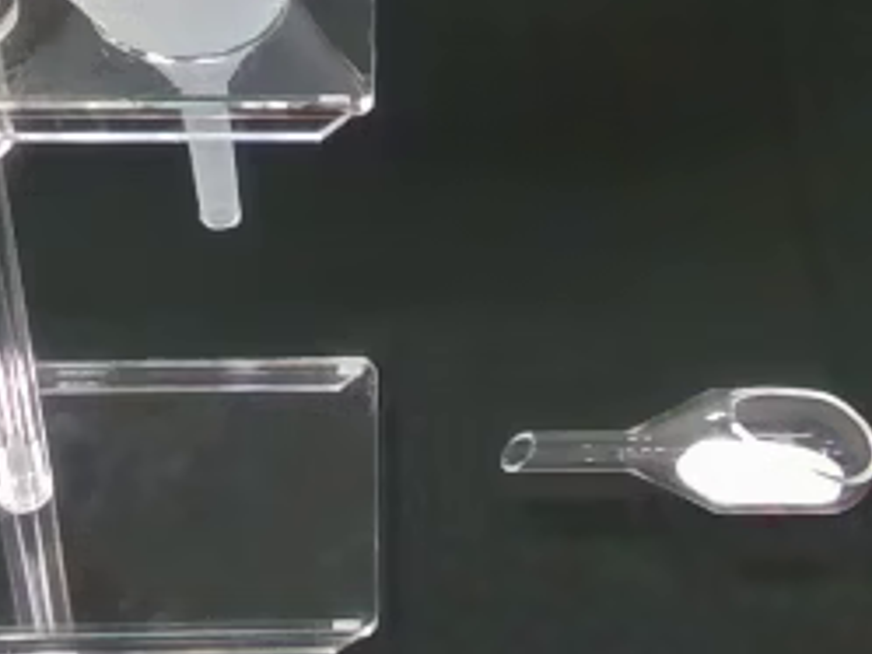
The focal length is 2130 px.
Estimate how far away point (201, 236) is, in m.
0.683
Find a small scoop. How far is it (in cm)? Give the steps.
Location: (730, 452)
Opposite edges: (691, 400), (691, 501)
Apparent size = 501 − 400 = 101 px
Real size ≈ 3.1 cm
Depth = focal length × real size / apparent size = 2130 × 3.1 / 101 = 65.4 cm
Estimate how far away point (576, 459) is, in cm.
61.3
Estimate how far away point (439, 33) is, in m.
0.761
